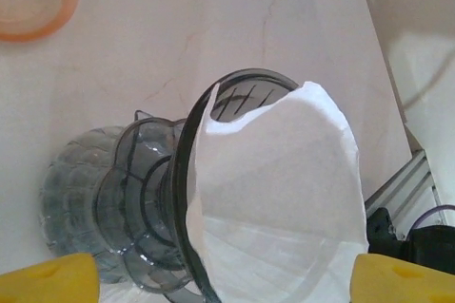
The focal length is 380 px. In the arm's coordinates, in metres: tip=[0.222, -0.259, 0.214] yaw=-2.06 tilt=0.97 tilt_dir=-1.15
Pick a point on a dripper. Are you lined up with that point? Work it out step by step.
Dripper: at (243, 83)
Where the gripper would land if lowered vertically: (19, 250)
Gap right in the image ~ 0.038 m
Gap up in the image ~ 0.070 m
Image right, in the arm's axes = (cos(yaw), sin(yaw)) = (cos(-2.06), sin(-2.06)) = (-0.470, -0.883)
Image up, in the arm's axes = (-sin(yaw), cos(yaw)) = (0.883, -0.470)
Move = gap right * image right + gap up * image up = 0.038 * (-0.470, -0.883) + 0.070 * (0.883, -0.470) = (0.044, -0.066) m
Target = tip + move = (0.222, -0.259) + (0.044, -0.066) = (0.266, -0.325) m
Distance to move = sqrt(0.044**2 + (-0.066)**2) = 0.079 m
Lined up (within 0.02 m)? 0.079 >= 0.02, so no
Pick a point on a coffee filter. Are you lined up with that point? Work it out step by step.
Coffee filter: at (281, 210)
Where the gripper would land if lowered vertically: (19, 250)
Gap right in the image ~ 0.073 m
Gap up in the image ~ 0.020 m
Image right, in the arm's axes = (cos(yaw), sin(yaw)) = (cos(-2.06), sin(-2.06)) = (-0.470, -0.883)
Image up, in the arm's axes = (-sin(yaw), cos(yaw)) = (0.883, -0.470)
Move = gap right * image right + gap up * image up = 0.073 * (-0.470, -0.883) + 0.020 * (0.883, -0.470) = (-0.017, -0.074) m
Target = tip + move = (0.222, -0.259) + (-0.017, -0.074) = (0.205, -0.333) m
Distance to move = sqrt((-0.017)**2 + (-0.074)**2) = 0.076 m
Lined up (within 0.02 m)? 0.076 >= 0.02, so no
